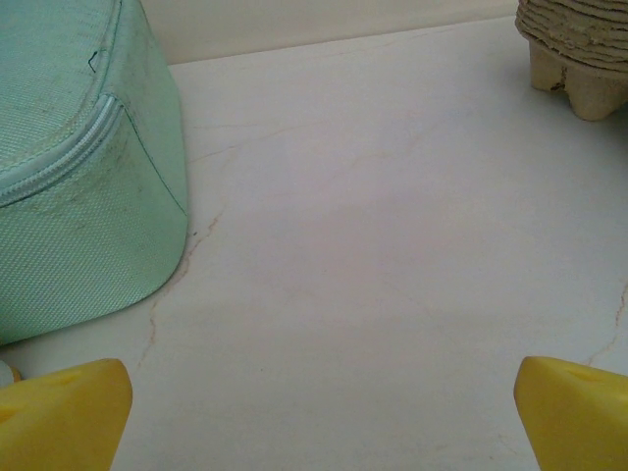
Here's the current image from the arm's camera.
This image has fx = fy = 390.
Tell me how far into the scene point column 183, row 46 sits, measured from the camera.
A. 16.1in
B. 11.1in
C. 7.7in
A
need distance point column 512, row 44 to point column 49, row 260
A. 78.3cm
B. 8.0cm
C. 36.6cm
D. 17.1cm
C
